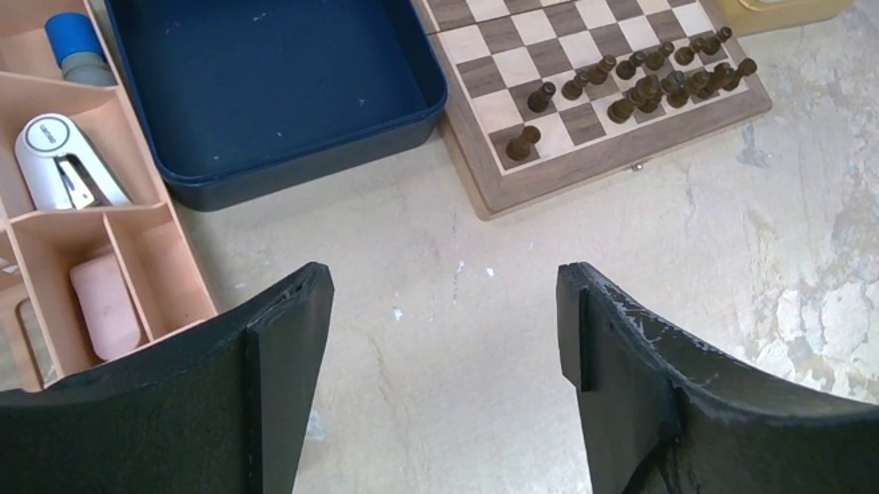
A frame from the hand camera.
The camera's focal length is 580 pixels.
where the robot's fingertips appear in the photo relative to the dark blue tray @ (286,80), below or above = Below
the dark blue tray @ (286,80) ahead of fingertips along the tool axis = 25.0 cm
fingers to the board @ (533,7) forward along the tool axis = 33.6 cm
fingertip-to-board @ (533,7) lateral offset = Right by 5.0 cm
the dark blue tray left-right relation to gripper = Left
